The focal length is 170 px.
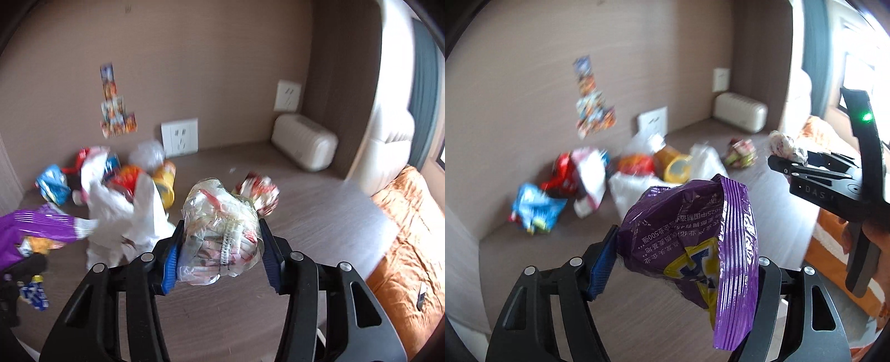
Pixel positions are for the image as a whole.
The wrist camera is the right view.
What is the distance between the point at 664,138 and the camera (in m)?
0.464

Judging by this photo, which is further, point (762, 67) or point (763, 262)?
point (762, 67)

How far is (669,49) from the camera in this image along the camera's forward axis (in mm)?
317

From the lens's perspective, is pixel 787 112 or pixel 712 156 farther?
pixel 787 112

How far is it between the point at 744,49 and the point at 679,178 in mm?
533

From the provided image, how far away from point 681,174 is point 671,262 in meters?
0.249

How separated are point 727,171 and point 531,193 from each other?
0.391m

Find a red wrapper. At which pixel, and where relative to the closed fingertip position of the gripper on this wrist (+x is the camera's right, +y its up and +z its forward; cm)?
(564,173), offset (-18.9, 6.1, 14.6)

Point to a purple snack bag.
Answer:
[690, 240]

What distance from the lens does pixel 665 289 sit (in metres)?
0.193

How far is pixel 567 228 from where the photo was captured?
0.258 meters

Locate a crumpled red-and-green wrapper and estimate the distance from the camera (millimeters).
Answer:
(739, 152), 329 millimeters

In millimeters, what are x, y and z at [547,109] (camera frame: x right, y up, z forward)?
(-217, 141, 232)

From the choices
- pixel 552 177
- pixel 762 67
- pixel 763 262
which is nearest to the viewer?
pixel 763 262

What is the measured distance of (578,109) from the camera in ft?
0.911

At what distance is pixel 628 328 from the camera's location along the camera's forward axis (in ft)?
0.498

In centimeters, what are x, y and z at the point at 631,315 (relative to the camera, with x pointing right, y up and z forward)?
(-4.4, -15.8, 16.6)

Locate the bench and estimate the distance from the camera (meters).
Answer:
(542, 264), 0.203 meters

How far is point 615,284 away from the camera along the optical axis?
0.643 feet

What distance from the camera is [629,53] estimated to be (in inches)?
10.62

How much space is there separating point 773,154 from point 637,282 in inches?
9.50
